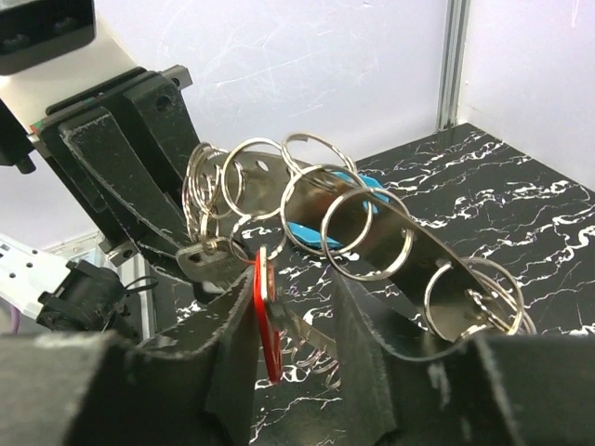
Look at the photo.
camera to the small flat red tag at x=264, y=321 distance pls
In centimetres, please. 12.0 cm
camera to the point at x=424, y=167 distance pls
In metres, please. 0.722 m
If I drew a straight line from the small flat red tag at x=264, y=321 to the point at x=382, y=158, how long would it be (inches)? 27.5 in
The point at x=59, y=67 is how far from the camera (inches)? 6.1 in
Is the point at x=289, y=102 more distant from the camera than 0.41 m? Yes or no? Yes
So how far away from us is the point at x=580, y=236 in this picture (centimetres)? 53.7 cm
